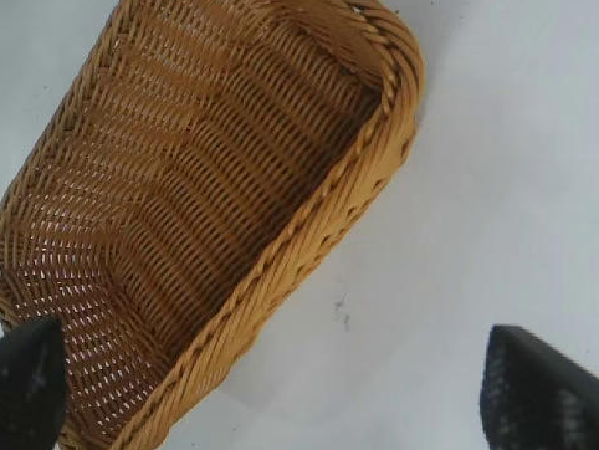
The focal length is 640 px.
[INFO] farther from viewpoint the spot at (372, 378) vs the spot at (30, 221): spot at (30, 221)
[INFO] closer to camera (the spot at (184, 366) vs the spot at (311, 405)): spot at (184, 366)
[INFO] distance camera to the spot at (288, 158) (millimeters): 374
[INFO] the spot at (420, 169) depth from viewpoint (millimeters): 335
